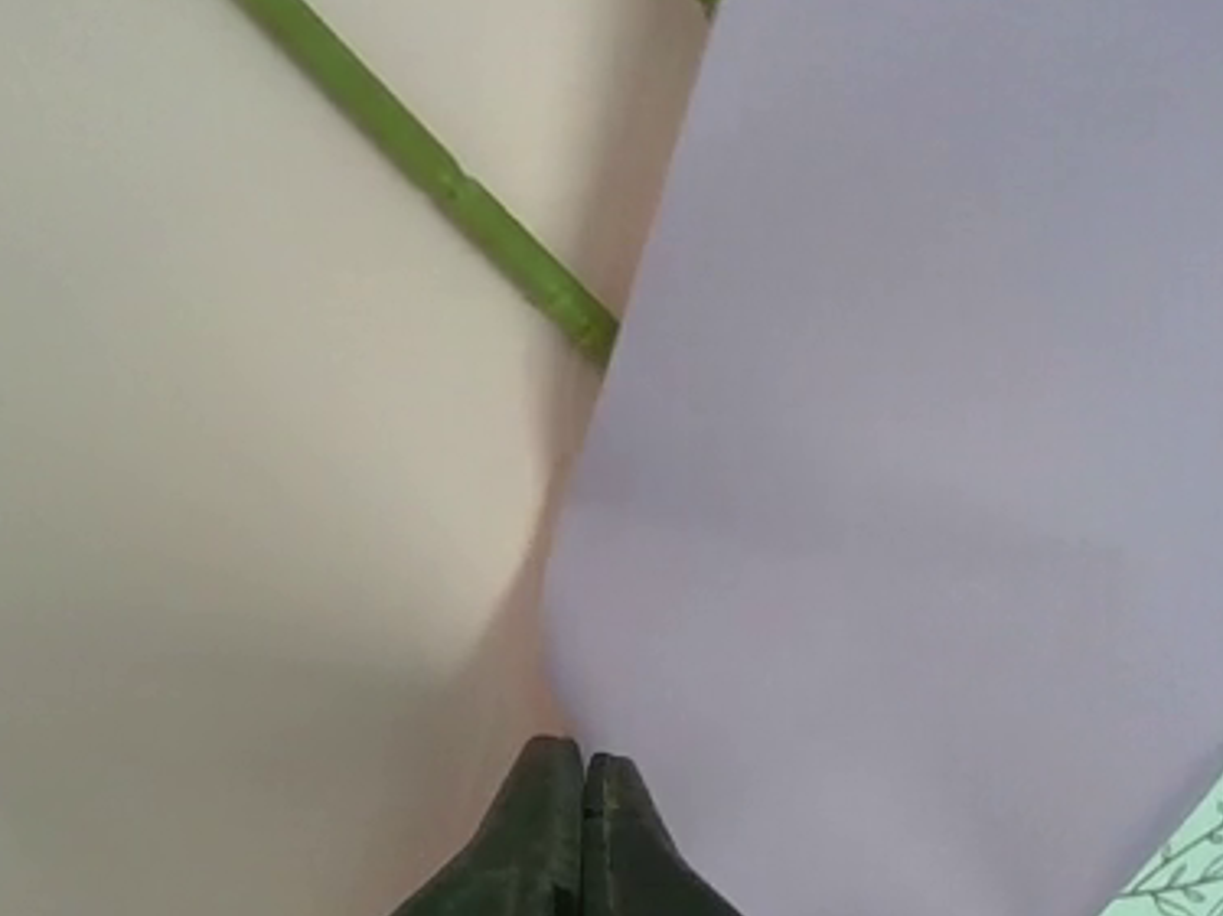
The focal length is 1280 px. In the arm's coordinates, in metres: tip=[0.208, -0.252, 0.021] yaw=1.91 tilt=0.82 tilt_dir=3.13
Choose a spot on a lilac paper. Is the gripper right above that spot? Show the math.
Lilac paper: at (1130, 314)
Where the gripper would land: (551, 752)
Offset right in the image ≈ 0.079 m
Offset up in the image ≈ 0.056 m
Image right, in the arm's axes = (cos(yaw), sin(yaw)) = (cos(1.91), sin(1.91)) = (-0.333, 0.943)
Image up, in the arm's axes = (-sin(yaw), cos(yaw)) = (-0.943, -0.333)
Move = offset right × image right + offset up × image up = 0.079 × (-0.333, 0.943) + 0.056 × (-0.943, -0.333) = (-0.079, 0.056) m
Target = tip + move = (0.208, -0.252) + (-0.079, 0.056) = (0.129, -0.196) m
Length of the move = √((-0.079)² + 0.056²) = 0.097 m
Lined up (within 0.02 m)? 0.097 ≥ 0.02, so no
